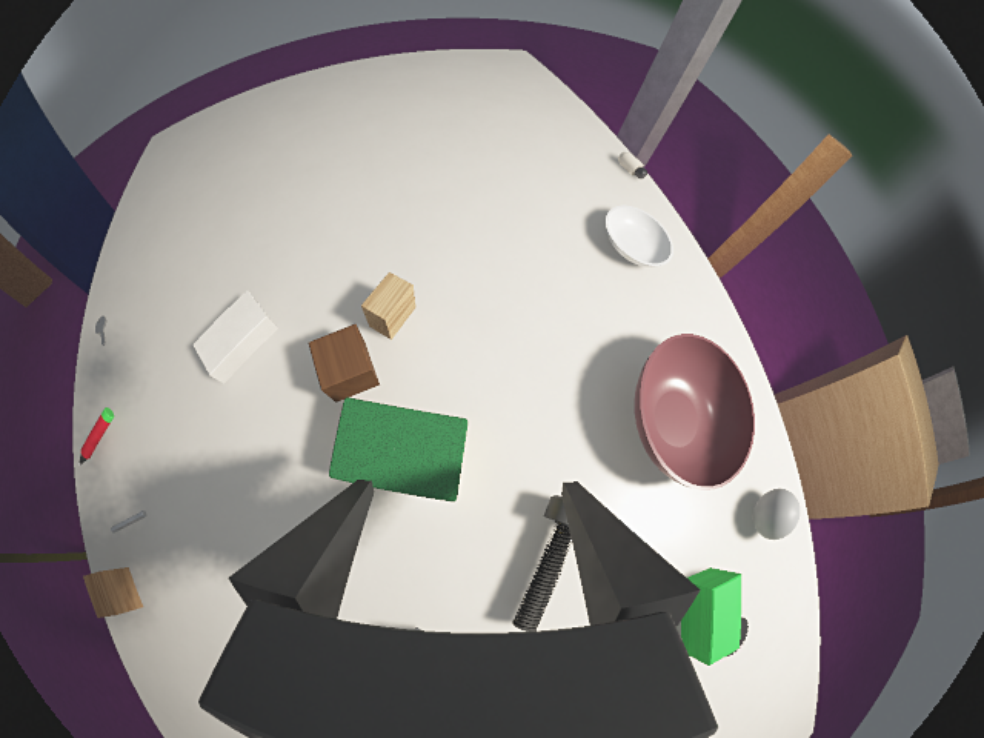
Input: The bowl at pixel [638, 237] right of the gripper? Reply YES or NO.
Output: YES
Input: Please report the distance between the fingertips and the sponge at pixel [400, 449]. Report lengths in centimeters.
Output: 6.9
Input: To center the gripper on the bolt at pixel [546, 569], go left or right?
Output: right
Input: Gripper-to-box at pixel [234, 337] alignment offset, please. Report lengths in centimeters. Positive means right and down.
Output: [-20.4, -6.7]
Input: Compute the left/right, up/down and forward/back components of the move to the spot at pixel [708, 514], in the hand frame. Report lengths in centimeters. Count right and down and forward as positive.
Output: [22.5, 10.4, 6.5]
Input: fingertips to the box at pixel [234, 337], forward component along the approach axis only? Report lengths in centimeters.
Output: 9.2
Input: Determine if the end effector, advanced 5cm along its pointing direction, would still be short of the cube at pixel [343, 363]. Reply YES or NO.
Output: YES
